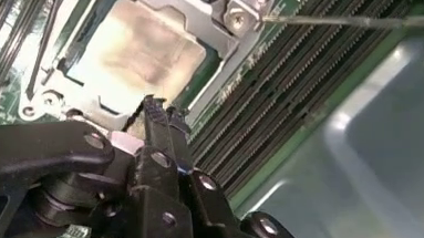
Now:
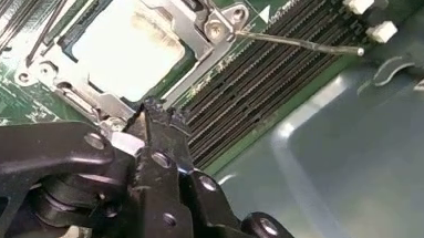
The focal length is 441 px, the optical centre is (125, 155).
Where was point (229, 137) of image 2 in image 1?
[274, 139]
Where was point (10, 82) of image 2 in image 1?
[15, 119]
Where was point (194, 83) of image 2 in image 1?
[222, 86]
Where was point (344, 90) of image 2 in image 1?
[407, 63]
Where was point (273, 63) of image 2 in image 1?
[315, 47]
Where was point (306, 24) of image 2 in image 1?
out of view
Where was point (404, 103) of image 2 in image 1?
out of view
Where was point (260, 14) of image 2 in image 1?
out of view
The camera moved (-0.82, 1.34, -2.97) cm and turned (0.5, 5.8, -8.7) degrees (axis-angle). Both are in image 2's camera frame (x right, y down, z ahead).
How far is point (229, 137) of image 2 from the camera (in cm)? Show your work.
Match in image 1: (274, 139)
Lens distortion: small
Corrected for the turn = (274, 139) rotated by (-0.5, -5.8, 8.7) degrees = (226, 162)
Shift in y = 162 - 137 = 25 px
Pixels from centre = 162 - 155 = 7 px
Depth = (focal length * move down - pixels from centre * move ahead) / shift = (441 * 1.34 - 7 * (-2.97)) / 25 = (590.94 - (-20.79)) / 25 = 611.73 / 25 = 24.5 cm
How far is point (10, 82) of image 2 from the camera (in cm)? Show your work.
Match in image 1: (15, 119)
Lens distortion: small
Corrected for the turn = (15, 119) rotated by (-0.5, -5.8, 8.7) degrees = (-27, 102)
Shift in x = -27 - 10 = -37 px
Pixels from centre = -27 - 125 = -152 px
Depth = (focal length * move right - pixels from centre * move ahead) / shift = (441 * (-0.82) - (-152) * (-2.97)) / (-37) = (-361.62 - 451.44) / (-37) = -813.06 / (-37) = 22.0 cm
